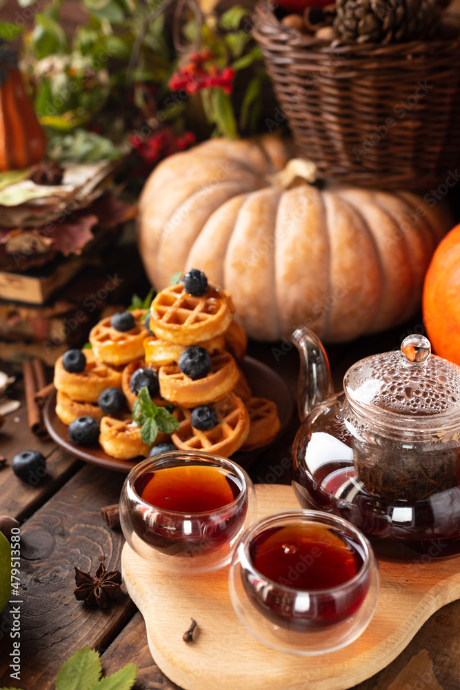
Of the large beige pumpkin at (287, 241) and the golden waffle at (190, 314), the one in front from the camera's view is the golden waffle.
The nearer to the camera, of the mini waffle at (174, 350) and the double-walled glass cup at (290, 593), is the double-walled glass cup.
The estimated depth of the spot at pixel (195, 83) from the camera is 79.9 cm.
From the viewpoint of this photo, the cinnamon stick at (31, 399) is 73.0 cm away.
Along the camera's viewing axis, the brown plate at (258, 390) is 70.1 cm out.
Measured point to point, the brown plate at (258, 390) and the golden waffle at (190, 314) are 10.4 cm apart.
